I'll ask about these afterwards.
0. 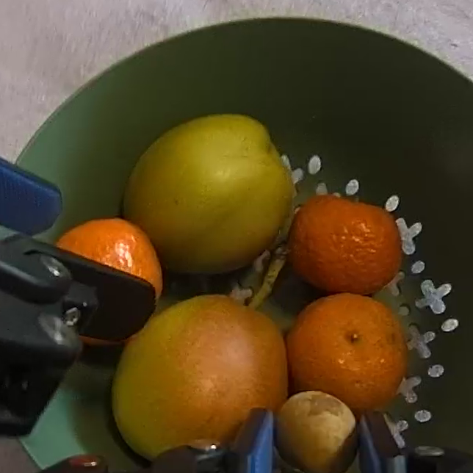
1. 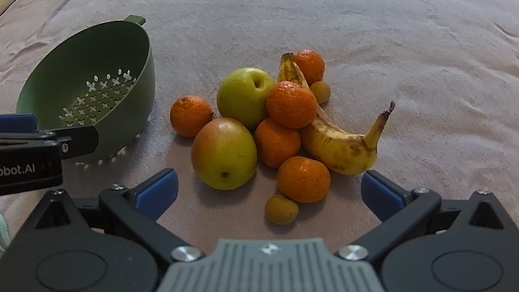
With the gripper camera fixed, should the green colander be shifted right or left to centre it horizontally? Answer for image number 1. Right
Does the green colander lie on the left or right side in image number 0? Right
